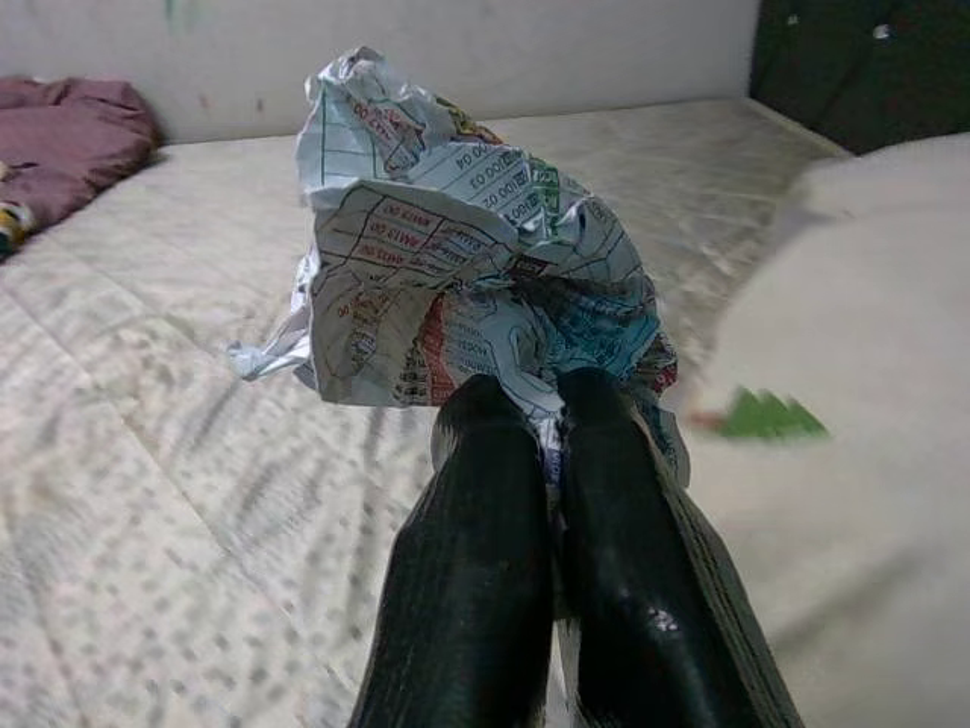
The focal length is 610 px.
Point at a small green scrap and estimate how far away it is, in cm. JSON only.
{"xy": [761, 411], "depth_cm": 26.4}
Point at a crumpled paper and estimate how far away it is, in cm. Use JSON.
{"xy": [463, 282], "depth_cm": 10.4}
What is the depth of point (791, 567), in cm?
21.7
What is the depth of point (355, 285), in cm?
9.8
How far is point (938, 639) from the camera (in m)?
0.19
